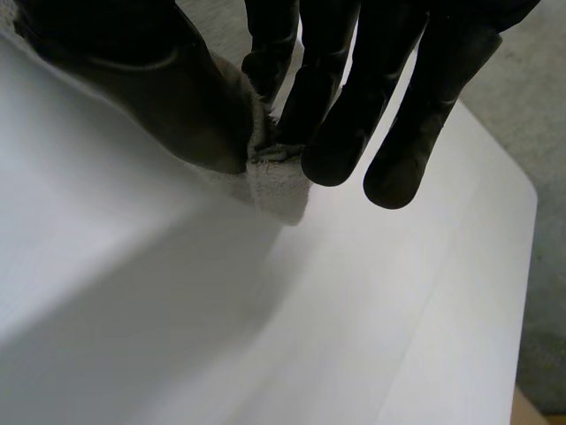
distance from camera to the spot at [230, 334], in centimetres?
It's 21.8 cm away.

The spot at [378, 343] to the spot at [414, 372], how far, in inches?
Approximately 1.8 in.

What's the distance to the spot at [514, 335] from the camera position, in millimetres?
The camera is 400 mm from the spot at [514, 335].

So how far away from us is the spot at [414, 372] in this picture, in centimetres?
Around 29.0 cm.

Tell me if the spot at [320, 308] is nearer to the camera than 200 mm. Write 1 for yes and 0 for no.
0

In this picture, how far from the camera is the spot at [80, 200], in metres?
0.200 m, roughly.

